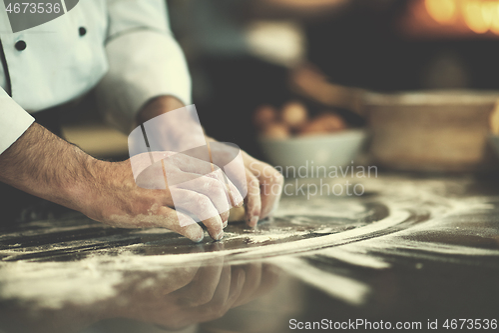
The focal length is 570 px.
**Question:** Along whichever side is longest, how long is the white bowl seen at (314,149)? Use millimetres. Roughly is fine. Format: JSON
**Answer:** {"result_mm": 175}

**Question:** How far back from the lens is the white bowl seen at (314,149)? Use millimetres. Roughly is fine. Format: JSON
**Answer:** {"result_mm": 988}

